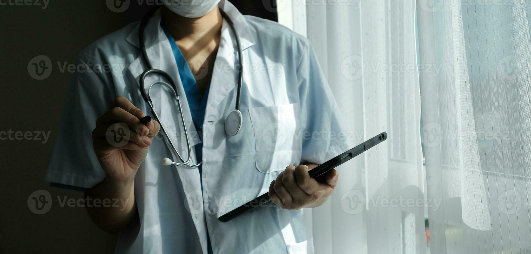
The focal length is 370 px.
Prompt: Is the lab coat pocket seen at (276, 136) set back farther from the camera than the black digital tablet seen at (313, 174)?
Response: Yes.

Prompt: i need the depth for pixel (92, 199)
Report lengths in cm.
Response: Approximately 64.9 cm.

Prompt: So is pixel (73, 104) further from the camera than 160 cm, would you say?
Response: No.

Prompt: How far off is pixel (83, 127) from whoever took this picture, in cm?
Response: Approximately 63.6 cm.

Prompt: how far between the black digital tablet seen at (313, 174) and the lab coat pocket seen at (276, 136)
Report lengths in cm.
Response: Approximately 15.3 cm.

